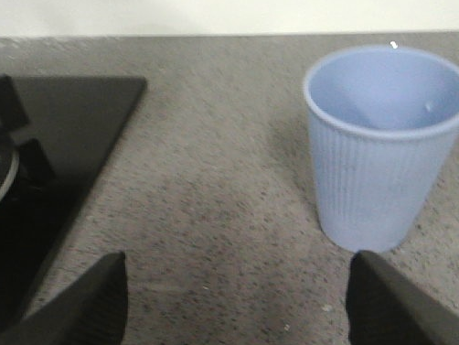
How far vertically does the pale blue ribbed cup at 390,108 sit from the gripper's forward line, in the gripper's own frame? Report lengths in inches. Just the number. Count down as positive.
=> -0.3
Looking at the gripper, is the pale blue ribbed cup at 390,108 off to its left or its right?
=> right
if the hand moves 10 inches straight ahead, does it still fall short of the pale blue ribbed cup at 390,108
=> no
